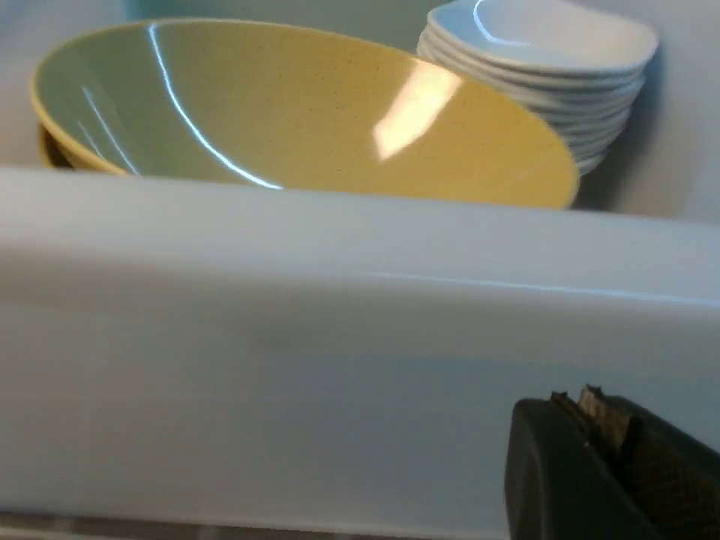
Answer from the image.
Work out how far pixel <671, 103> is from the camera's viewpoint. [inches]
About 15.7 in.

Work out how far pixel <57, 221> is from the camera's viewpoint. [inches]
About 4.7 in.

Work out how far pixel <126, 81> is from the camera's viewpoint. [inches]
About 11.9 in.

Work out how far pixel <88, 46> is from the camera's viewpoint. [inches]
About 11.1 in.

